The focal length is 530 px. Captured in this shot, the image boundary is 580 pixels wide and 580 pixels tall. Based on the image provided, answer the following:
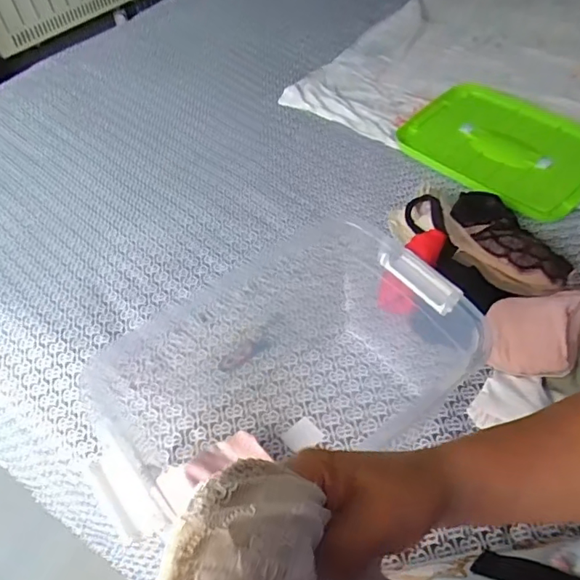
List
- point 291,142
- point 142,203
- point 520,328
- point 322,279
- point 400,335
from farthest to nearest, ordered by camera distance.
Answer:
point 291,142 > point 142,203 > point 322,279 > point 400,335 > point 520,328

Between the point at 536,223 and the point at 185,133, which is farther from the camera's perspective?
the point at 185,133

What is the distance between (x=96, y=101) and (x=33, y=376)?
2.177 feet

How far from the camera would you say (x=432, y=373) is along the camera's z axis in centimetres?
65.6

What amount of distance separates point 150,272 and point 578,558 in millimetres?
633

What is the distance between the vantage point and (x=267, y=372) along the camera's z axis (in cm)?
67.3

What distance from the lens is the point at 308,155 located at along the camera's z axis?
3.168 ft

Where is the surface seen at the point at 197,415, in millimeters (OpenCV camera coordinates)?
(-111, 151, 645)

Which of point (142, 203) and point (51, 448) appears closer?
point (51, 448)

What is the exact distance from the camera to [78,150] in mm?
1029

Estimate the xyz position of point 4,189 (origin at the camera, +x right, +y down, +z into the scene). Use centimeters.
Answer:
(-49.6, -17.5, 96.8)

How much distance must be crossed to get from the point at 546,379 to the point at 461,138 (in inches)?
21.40

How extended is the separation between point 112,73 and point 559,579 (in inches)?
48.81

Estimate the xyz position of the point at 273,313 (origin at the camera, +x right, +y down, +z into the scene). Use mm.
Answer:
(-22, 33, 737)

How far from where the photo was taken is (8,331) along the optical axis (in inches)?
29.77

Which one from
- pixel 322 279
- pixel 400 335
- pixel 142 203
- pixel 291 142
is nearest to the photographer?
pixel 400 335

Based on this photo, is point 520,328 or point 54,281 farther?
point 54,281

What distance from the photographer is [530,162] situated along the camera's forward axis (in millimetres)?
921

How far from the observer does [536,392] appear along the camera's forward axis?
603 mm

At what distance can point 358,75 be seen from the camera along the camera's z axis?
112.4cm

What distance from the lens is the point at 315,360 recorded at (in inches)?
26.90

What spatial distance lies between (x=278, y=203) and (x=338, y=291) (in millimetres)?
214

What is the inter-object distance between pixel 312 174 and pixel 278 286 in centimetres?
26.4
